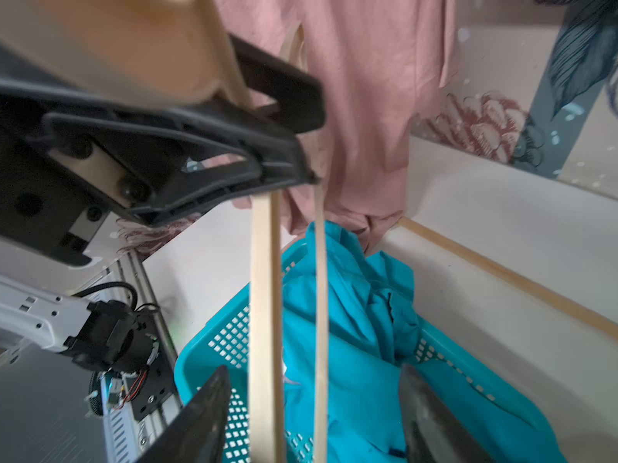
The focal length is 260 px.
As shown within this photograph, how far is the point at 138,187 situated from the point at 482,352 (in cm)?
43.4

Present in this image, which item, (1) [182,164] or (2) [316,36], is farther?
(2) [316,36]

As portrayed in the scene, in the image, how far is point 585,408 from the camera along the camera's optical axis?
0.30 meters

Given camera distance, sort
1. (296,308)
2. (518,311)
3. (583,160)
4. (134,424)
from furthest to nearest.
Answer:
(583,160)
(134,424)
(518,311)
(296,308)

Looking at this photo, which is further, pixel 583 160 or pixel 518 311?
pixel 583 160

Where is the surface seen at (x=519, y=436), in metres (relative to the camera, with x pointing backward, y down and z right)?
(-0.227, 0.168, 0.185)

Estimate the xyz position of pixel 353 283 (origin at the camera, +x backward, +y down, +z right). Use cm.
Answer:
(-26.6, 4.9, 4.6)

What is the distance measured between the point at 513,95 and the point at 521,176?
0.15 metres

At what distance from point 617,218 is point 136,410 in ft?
2.75

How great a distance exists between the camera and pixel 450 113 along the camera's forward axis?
61.3 centimetres

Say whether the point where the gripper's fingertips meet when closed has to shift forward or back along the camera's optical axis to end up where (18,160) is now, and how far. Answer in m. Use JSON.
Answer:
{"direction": "back", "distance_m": 0.021}

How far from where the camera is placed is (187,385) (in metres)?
0.34

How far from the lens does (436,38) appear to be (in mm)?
345

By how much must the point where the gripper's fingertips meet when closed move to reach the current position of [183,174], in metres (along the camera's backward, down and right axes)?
(-0.005, -0.070, -0.050)

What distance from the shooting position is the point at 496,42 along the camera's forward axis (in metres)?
0.47

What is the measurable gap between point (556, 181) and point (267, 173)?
26.58 inches

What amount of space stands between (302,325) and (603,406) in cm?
36.6

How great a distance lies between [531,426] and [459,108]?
22.74 inches

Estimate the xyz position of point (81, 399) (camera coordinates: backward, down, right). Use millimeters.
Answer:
(-478, 284, -413)

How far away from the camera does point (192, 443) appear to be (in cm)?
7.1

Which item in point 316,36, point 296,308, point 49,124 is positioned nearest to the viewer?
point 49,124

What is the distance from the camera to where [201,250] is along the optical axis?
63.4 cm

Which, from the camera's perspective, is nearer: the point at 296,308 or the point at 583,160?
the point at 296,308

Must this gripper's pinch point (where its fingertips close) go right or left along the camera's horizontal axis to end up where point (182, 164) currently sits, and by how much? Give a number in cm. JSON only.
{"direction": "left", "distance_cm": 5.2}

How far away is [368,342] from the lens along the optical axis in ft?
0.79

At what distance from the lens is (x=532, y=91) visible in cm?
47.6

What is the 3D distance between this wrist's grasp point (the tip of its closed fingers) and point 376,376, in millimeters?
141
